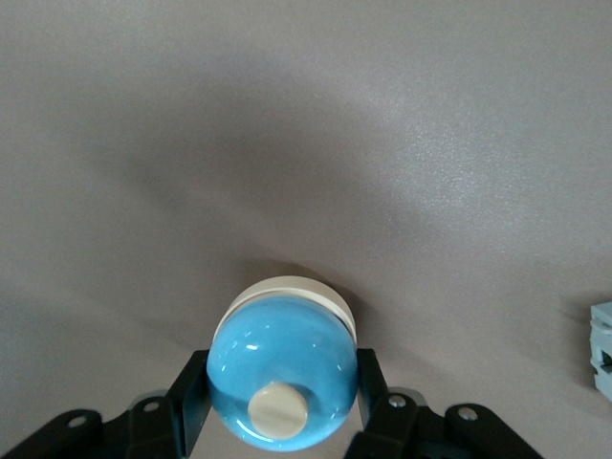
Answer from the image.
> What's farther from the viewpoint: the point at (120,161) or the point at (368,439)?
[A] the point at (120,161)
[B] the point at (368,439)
[A]
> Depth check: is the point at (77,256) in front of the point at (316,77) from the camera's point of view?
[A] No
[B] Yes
[A]
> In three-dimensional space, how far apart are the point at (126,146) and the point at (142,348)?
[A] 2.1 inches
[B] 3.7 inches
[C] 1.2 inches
[B]
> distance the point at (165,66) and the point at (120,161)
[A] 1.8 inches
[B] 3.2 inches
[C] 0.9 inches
[A]
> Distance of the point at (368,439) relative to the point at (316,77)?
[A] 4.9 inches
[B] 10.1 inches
[A]
